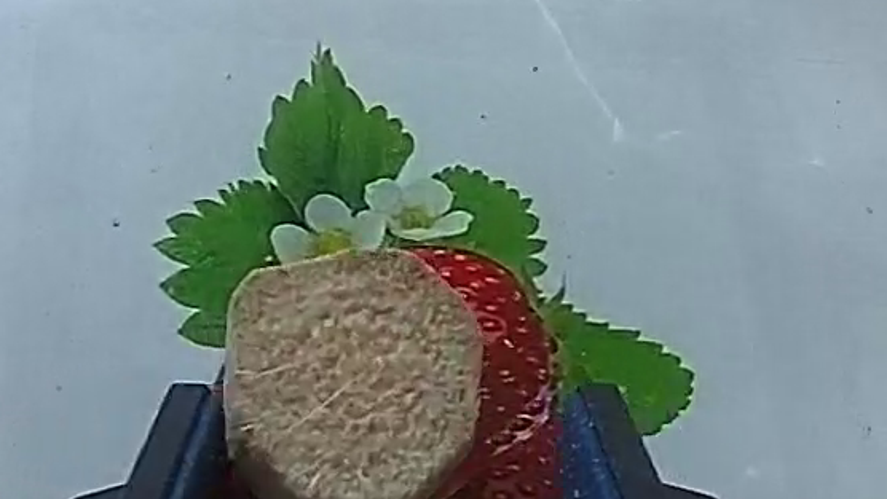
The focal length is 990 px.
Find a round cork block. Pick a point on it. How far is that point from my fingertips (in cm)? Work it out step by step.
Where the fingertips would meet: pixel (387, 413), depth: about 13.1 cm
Round cork block: pixel (354, 359), depth: about 11.1 cm
Forward = object depth - fingertip depth = 11.1 - 13.1 = -2.0 cm
Right of the fingertips: about -0.4 cm
Down from the fingertips: about -1.2 cm
Total distance = sqrt(forward^2 + right^2 + down^2) = sqrt((-2.0)^2 + (-0.4)^2 + (-1.2)^2) = 2.4 cm
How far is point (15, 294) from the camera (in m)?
0.135
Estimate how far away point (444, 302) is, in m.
0.118
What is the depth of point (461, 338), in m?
0.116
